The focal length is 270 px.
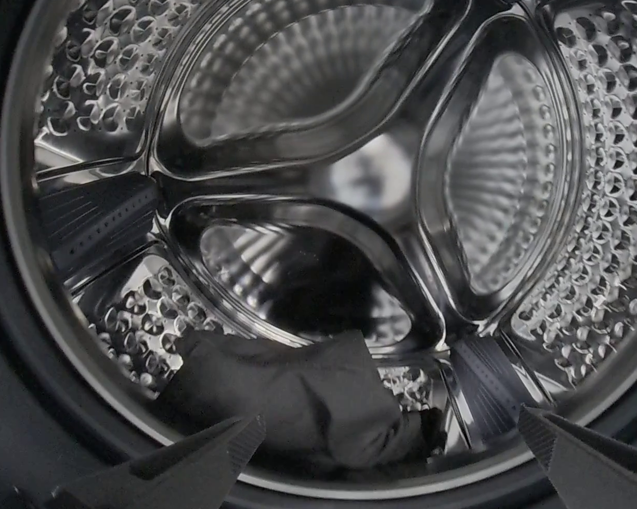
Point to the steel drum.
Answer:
(387, 171)

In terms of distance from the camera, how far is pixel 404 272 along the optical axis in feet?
0.932

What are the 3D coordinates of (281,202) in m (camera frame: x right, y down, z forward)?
(-0.037, -0.051, 0.271)

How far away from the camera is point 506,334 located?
0.280 meters

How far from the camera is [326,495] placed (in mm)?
120

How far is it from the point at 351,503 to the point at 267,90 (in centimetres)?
34.0

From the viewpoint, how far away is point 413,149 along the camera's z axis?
231 mm

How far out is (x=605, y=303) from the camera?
0.161 metres

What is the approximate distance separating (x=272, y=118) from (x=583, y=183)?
335 mm

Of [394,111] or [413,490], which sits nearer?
[413,490]

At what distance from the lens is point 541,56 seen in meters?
0.188

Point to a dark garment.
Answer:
[303,394]

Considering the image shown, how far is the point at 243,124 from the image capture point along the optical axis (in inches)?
10.49

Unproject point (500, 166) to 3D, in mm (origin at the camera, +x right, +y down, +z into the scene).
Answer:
(201, -106, 257)

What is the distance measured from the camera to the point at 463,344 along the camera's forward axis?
29.2cm

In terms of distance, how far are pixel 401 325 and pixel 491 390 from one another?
13.6cm

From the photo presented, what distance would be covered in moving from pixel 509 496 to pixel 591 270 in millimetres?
237

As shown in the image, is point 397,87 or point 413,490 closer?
point 413,490

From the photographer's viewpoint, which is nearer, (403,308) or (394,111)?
(394,111)
